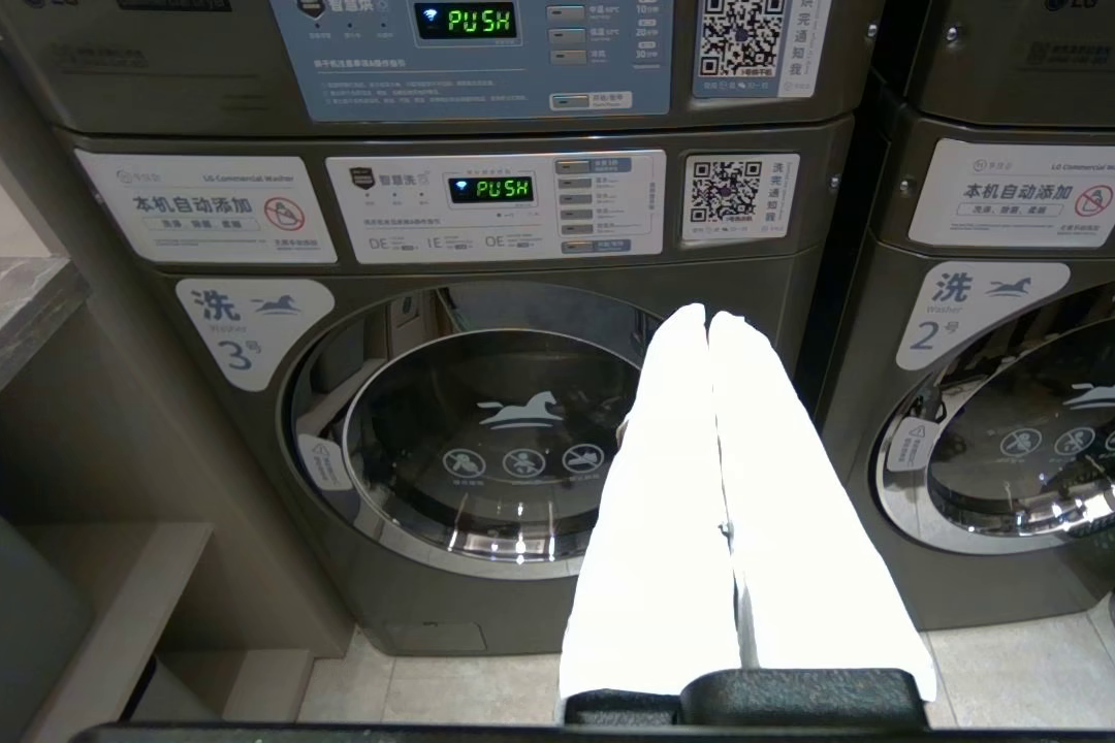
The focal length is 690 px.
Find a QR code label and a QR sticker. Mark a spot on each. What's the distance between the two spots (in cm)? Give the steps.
QR code label: pixel (738, 184), depth ≈ 60.4 cm
QR sticker: pixel (738, 39), depth ≈ 51.6 cm
Gap across the image ≈ 8.5 cm
Depth gap = 60.4 - 51.6 = 8.8 cm
Straight-line distance = √(gap across the image² + depth gap²) = √(8.5² + 8.8²) = 12.2 cm
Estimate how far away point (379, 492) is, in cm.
88.2
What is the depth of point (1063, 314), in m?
0.74
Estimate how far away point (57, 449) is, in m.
0.81
